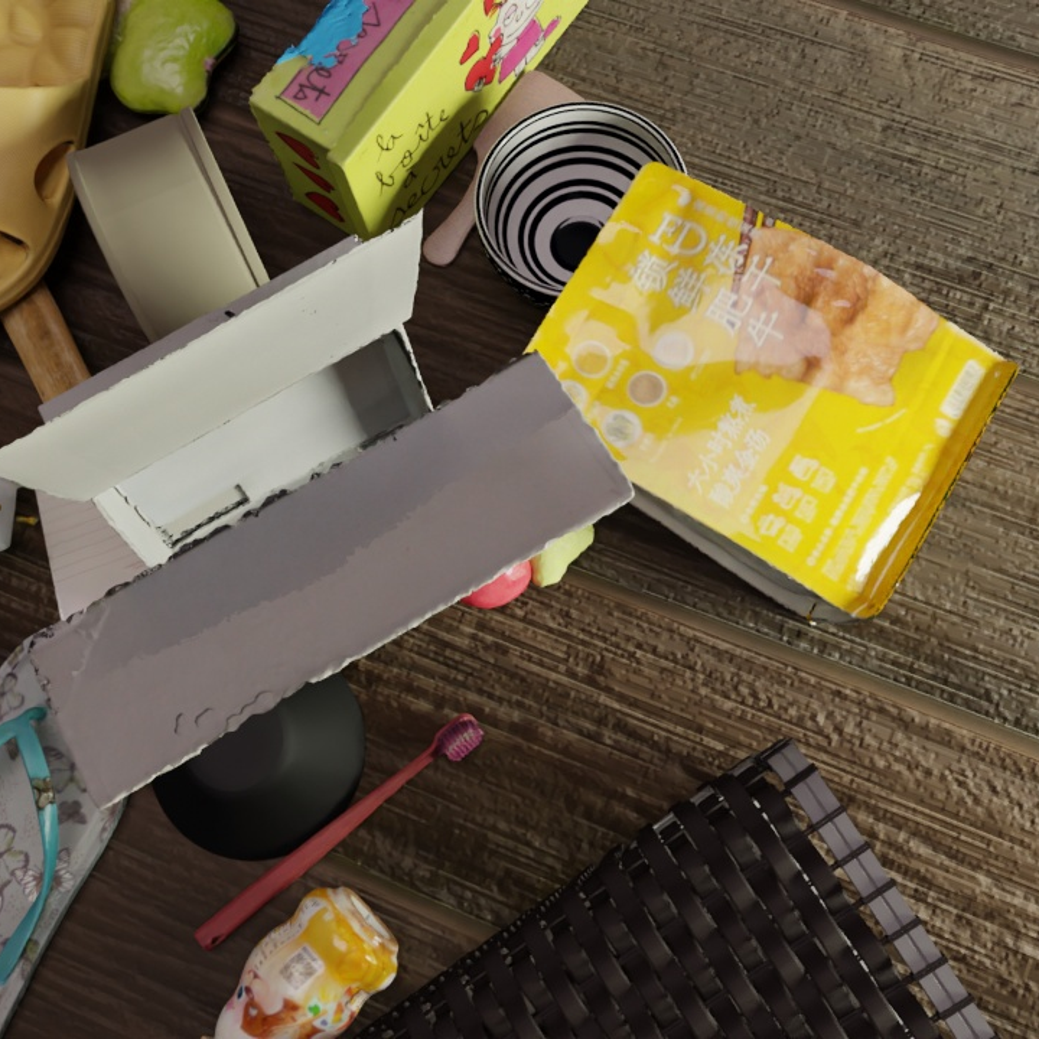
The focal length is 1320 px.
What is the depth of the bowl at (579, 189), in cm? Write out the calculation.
Edges: (498, 272), (653, 122)
Physical size across the line of sight: about 12.5 cm
Size in pixels = sqrt((653 - 498)^2 + (272 - 122)^2) = 216 px
Distance from the camera = focal length * physical size / size in pixels = 1320 * 12.5 / 216 = 76.4 cm
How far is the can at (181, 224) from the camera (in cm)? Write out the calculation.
Edges: (124, 133), (208, 313)
Physical size across the line of sight: about 11.3 cm
Size in pixels = sqrt((208 - 124)^2 + (313 - 133)^2) = 199 px
Distance from the camera = focal length * physical size / size in pixels = 1320 * 11.3 / 199 = 75.0 cm
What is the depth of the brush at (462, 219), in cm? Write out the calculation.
Edges: (559, 81), (422, 254)
Physical size across the line of sight: about 13.5 cm
Size in pixels = sqrt((559 - 422)^2 + (254 - 81)^2) = 221 px
Distance from the camera = focal length * physical size / size in pixels = 1320 * 13.5 / 221 = 80.6 cm
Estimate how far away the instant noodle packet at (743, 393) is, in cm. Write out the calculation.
Edges: (572, 275), (939, 511)
Physical size across the line of sight: about 23.2 cm
Size in pixels = sqrt((939 - 572)^2 + (511 - 275)^2) = 436 px
Distance from the camera = focal length * physical size / size in pixels = 1320 * 23.2 / 436 = 70.2 cm
